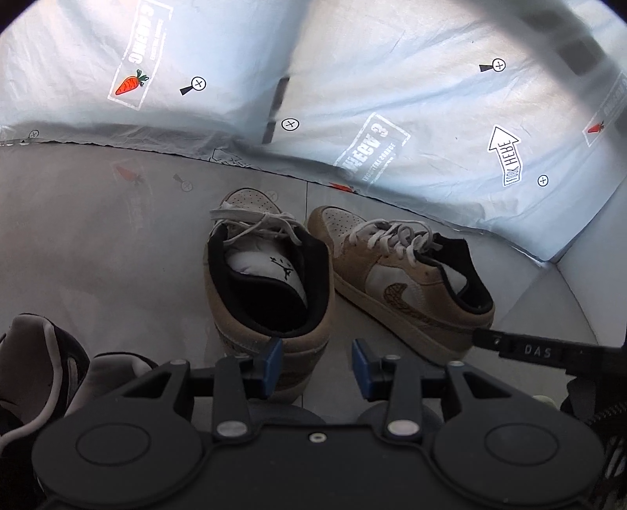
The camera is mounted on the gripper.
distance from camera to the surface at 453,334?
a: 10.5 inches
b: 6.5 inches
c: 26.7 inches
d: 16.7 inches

a: 10.5 inches

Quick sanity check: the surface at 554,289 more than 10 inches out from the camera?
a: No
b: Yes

b: Yes

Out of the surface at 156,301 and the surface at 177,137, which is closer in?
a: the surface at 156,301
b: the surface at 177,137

a: the surface at 156,301

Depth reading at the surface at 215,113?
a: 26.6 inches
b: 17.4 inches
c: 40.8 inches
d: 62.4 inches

b: 17.4 inches

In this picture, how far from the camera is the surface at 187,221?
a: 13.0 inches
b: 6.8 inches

a: 13.0 inches

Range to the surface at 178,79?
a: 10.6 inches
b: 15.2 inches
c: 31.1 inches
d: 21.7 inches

b: 15.2 inches

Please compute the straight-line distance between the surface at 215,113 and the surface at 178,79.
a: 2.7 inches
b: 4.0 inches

b: 4.0 inches

